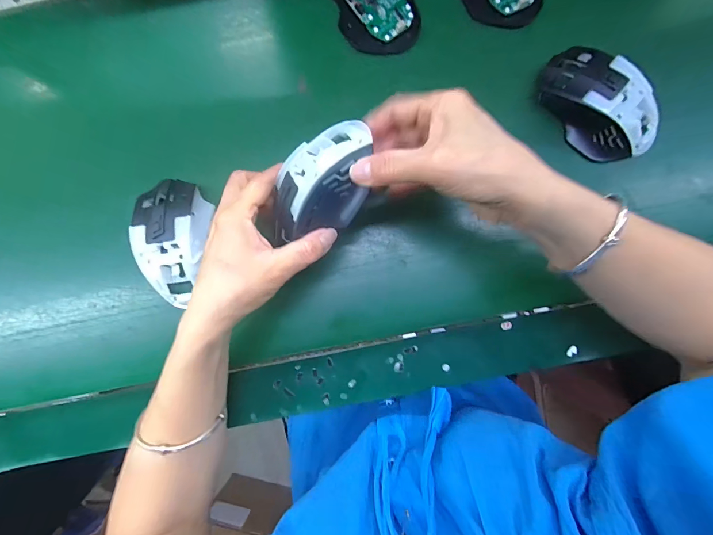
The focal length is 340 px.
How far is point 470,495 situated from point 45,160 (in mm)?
513

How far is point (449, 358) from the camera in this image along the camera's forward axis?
0.31 m

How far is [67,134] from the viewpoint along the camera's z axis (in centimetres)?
37.3

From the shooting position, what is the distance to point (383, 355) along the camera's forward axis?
315 mm

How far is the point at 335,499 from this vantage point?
0.810 feet

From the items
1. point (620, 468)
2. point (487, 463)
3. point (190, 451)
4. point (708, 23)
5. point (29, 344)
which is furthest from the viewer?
point (708, 23)

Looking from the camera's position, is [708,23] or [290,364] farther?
[708,23]

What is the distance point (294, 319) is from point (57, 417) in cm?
24.8

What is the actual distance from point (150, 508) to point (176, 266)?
0.19 meters

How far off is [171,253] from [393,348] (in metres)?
0.22

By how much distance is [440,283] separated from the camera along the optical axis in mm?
318

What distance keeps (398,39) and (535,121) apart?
0.17 m

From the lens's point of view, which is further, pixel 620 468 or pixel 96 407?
pixel 96 407

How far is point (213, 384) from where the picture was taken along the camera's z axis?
0.27 meters

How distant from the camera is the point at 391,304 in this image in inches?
12.70

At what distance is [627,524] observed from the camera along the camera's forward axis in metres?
0.17

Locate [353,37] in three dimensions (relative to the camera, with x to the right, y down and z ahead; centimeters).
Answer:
(-0.3, -22.3, 32.8)

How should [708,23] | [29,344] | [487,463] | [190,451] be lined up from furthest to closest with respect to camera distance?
[708,23] → [29,344] → [190,451] → [487,463]

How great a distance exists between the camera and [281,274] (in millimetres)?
239

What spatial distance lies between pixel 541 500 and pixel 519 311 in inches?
6.30

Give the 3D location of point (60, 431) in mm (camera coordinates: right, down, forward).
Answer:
(-289, 160, 331)

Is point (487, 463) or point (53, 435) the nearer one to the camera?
point (487, 463)

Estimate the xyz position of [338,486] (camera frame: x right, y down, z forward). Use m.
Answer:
(-0.014, 0.168, 0.260)
